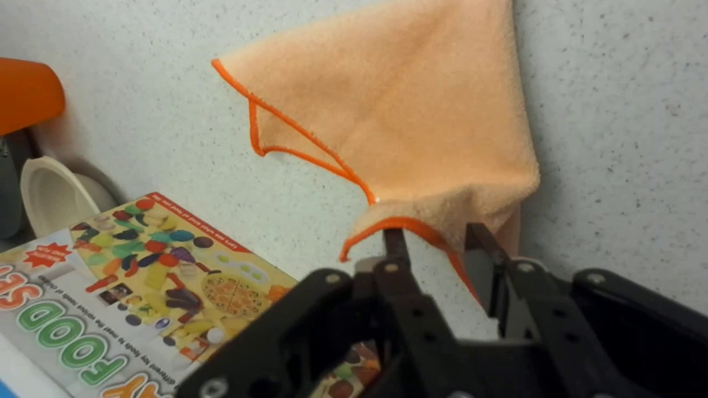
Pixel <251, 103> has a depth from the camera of 0.26 m.
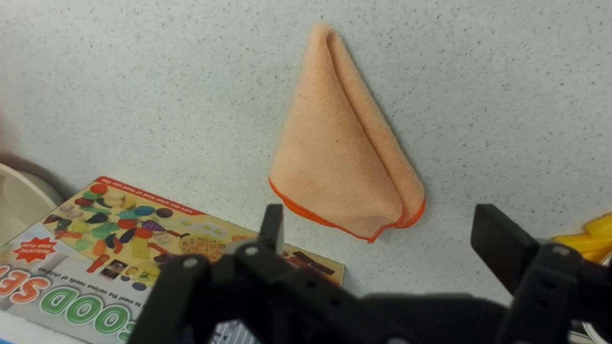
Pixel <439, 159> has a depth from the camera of 0.29 m.
